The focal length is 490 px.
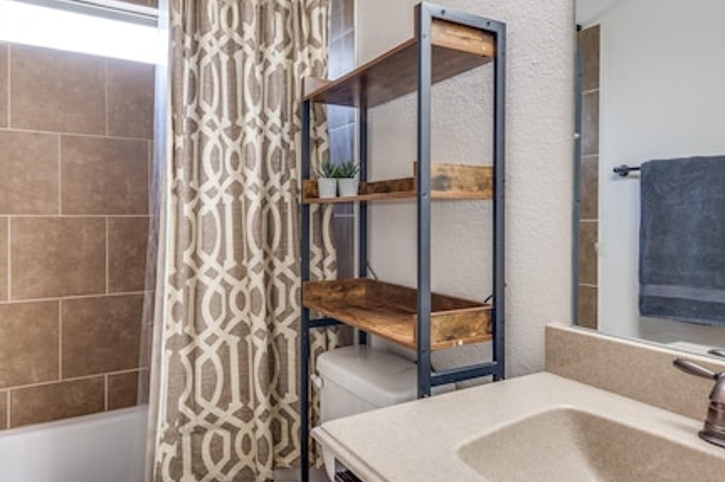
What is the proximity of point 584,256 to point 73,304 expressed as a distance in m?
1.89

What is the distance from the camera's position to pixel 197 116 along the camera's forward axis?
4.97 ft

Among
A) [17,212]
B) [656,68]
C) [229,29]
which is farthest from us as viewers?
[17,212]

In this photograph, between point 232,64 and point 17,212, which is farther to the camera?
point 17,212

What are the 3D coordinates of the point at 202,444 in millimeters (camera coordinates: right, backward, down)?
(-505, -1567, 638)

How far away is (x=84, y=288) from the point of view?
6.55ft

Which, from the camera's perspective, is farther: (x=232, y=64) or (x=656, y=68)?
(x=232, y=64)

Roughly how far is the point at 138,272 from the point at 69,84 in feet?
2.66

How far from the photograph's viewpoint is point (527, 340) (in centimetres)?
116

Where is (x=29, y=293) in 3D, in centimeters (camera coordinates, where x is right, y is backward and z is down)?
(-130, -190, 20)

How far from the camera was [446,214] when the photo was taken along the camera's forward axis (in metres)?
1.36

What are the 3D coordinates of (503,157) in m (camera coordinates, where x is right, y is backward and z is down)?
(0.32, -1.14, -0.20)

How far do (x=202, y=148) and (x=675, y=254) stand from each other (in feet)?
4.16

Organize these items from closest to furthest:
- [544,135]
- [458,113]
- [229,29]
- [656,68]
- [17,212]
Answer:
[656,68]
[544,135]
[458,113]
[229,29]
[17,212]

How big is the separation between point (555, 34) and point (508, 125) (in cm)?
21

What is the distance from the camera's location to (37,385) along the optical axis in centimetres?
193

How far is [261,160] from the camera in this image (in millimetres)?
1625

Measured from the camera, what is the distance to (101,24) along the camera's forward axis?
2.03 m

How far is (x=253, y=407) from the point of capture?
5.33 feet

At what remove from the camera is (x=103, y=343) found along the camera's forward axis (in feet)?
6.70

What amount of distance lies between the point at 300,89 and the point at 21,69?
1116mm

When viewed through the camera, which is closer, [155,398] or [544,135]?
[544,135]

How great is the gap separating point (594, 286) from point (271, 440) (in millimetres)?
1174
